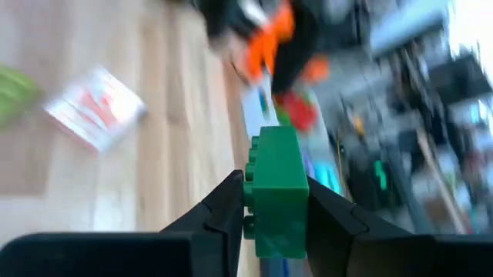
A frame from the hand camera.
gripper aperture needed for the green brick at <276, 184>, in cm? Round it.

About 2 cm, judging by the image.

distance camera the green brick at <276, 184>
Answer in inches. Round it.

3 in.

